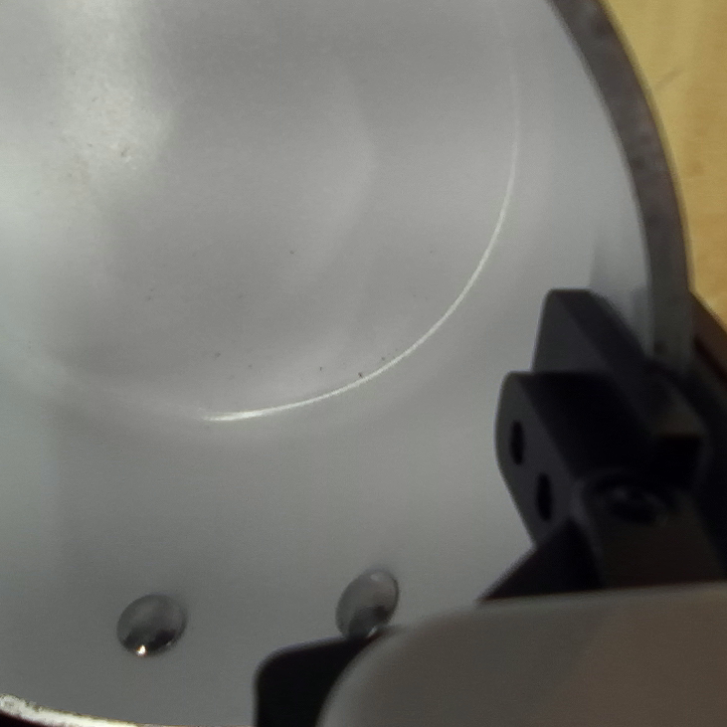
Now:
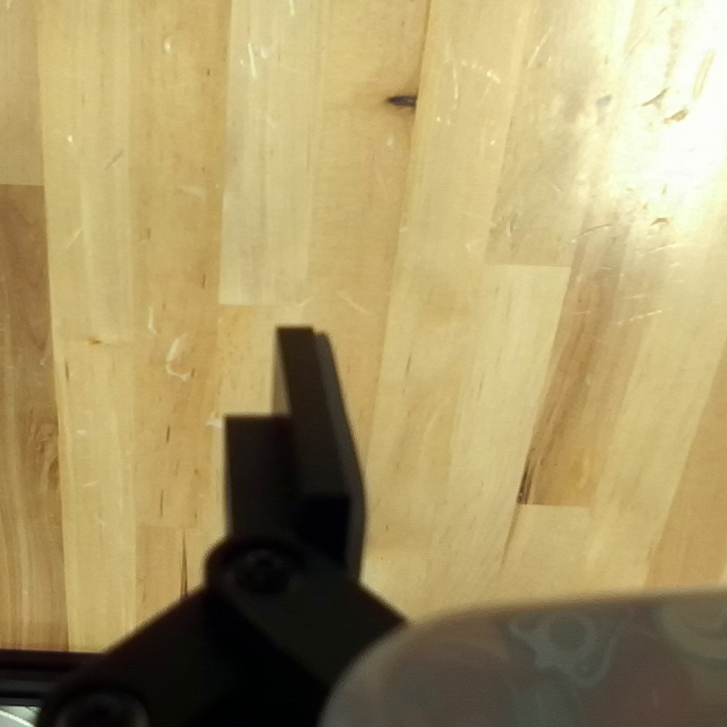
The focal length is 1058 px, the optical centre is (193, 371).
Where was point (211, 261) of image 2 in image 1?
out of view
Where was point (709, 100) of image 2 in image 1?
out of view
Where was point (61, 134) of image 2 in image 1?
hidden
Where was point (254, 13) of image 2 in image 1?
out of view
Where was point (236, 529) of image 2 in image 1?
on the gripper
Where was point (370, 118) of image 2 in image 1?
out of view
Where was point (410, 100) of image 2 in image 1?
out of view
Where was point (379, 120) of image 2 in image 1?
out of view
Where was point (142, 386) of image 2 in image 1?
hidden
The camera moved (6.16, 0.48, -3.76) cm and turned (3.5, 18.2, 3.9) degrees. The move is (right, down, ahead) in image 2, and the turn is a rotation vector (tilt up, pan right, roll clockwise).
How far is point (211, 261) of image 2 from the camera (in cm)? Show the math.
Same point in image 1: out of view, so can't triangulate
Depth by eye: about 42.9 cm
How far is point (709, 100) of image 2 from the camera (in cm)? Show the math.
Same point in image 1: out of view, so can't triangulate
Depth by eye: about 38.9 cm
